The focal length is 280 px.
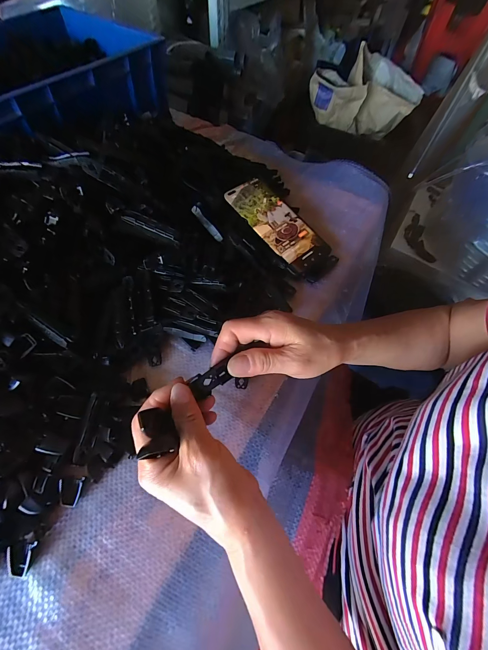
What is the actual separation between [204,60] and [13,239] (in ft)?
2.496

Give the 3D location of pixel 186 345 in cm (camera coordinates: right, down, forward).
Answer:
(-6.7, 2.4, 33.5)

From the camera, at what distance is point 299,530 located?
30.5 centimetres

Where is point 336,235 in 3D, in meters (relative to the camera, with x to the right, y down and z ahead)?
(0.142, -0.138, 0.437)

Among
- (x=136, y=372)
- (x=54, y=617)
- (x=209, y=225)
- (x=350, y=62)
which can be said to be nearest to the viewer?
(x=54, y=617)

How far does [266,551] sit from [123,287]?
26.5 cm

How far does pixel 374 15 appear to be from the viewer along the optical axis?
1.681 meters

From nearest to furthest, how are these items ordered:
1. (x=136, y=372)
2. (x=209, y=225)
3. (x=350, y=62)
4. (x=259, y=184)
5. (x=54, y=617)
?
(x=54, y=617), (x=136, y=372), (x=209, y=225), (x=259, y=184), (x=350, y=62)

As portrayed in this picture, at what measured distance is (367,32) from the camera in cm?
174.4

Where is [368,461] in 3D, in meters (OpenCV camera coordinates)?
(0.136, 0.150, 0.312)

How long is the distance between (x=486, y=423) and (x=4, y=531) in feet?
1.218

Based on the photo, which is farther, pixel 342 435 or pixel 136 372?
pixel 342 435

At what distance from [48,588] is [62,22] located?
2.707 ft

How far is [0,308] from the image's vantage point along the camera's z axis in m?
0.251

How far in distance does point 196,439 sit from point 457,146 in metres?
1.069

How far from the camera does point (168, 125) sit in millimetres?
471

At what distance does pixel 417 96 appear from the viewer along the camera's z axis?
941 mm

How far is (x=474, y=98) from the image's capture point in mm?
768

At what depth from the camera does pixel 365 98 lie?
3.009 ft

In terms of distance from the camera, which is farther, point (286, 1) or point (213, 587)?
point (286, 1)

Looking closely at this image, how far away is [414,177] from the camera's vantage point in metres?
0.960
